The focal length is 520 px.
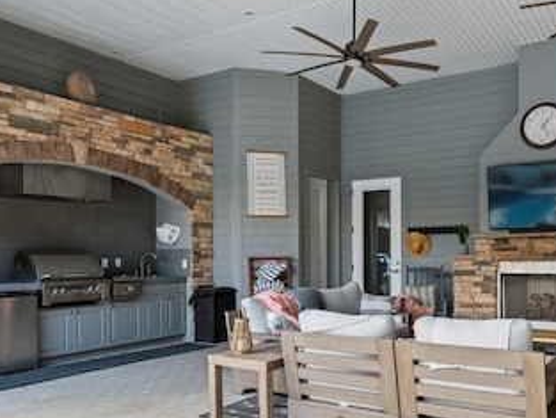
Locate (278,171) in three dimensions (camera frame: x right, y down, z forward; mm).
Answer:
(60, -522, 7728)

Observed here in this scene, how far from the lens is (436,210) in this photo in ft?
24.9

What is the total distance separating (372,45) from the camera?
679cm

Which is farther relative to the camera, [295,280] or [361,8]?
[295,280]

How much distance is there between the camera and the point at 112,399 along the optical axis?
459 centimetres

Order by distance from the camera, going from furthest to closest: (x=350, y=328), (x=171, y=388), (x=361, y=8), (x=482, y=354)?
1. (x=361, y=8)
2. (x=171, y=388)
3. (x=350, y=328)
4. (x=482, y=354)

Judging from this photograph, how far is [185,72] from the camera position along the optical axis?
8.18 meters

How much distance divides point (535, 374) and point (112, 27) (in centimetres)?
619

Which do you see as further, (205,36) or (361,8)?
(205,36)

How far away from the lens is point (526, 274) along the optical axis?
620cm

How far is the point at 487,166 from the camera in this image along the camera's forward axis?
657 centimetres

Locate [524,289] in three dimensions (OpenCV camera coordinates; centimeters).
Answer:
(328, 105, 630)

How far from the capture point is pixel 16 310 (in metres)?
5.84

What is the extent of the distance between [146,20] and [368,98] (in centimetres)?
351

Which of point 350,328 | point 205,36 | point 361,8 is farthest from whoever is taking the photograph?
point 205,36

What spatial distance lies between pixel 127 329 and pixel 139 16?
12.1 feet

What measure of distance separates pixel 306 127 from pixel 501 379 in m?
6.01

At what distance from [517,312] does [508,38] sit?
3.52 m

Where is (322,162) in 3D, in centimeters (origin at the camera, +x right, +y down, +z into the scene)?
(76, -72, 835)

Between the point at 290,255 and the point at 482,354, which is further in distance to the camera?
the point at 290,255

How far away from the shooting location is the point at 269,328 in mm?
4702

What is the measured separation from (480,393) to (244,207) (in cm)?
543

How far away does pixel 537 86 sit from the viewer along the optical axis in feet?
20.5
